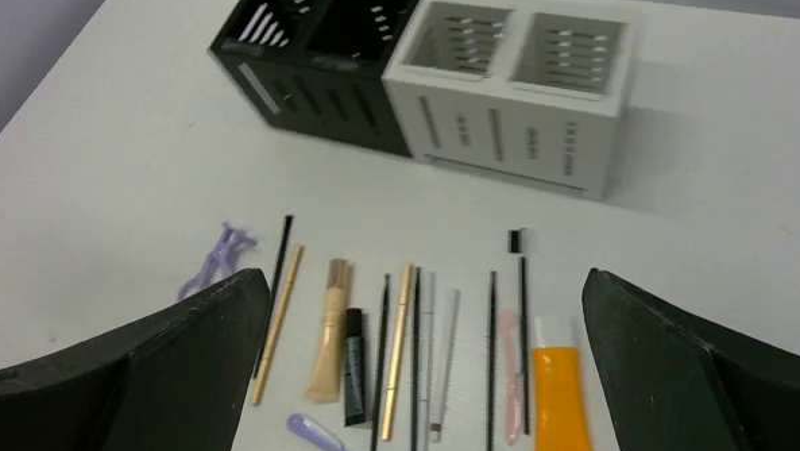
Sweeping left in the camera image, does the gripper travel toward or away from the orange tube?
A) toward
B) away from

B

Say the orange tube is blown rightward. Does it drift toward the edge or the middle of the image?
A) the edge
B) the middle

A

